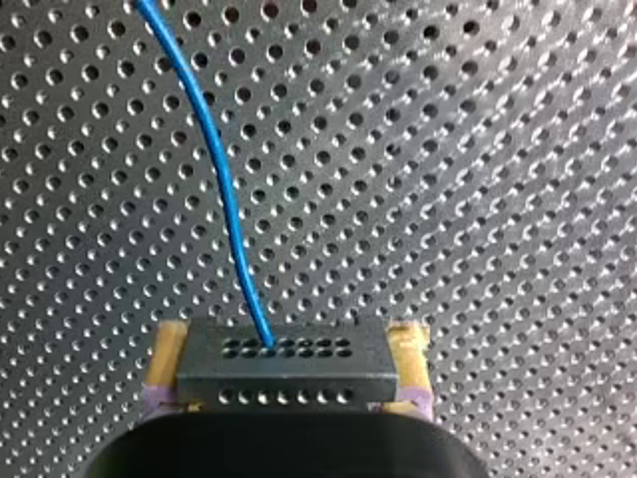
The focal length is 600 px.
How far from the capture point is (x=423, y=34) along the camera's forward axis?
316mm

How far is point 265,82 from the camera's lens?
0.324 m

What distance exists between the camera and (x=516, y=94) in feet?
1.086

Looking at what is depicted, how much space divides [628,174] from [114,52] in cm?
29.5

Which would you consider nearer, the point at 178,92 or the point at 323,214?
the point at 178,92

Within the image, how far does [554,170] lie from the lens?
35.2 cm

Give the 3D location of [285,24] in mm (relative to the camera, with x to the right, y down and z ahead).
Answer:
(-17, -109, 310)

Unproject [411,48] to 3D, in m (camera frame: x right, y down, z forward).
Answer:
(0.048, -0.098, 0.318)

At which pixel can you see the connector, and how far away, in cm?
(285, 363), 10.7 cm

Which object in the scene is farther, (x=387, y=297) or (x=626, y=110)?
(x=387, y=297)

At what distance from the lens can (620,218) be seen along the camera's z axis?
0.368 m

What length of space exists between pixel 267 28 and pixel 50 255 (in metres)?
0.197

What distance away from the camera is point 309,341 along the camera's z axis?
0.374 ft

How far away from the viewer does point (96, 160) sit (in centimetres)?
34.5

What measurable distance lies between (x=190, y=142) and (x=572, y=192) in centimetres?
22.3

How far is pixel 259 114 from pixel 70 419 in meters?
0.278

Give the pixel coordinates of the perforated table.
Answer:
(504, 200)

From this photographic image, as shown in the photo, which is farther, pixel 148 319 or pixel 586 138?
pixel 148 319

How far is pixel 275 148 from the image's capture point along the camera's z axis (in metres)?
0.342
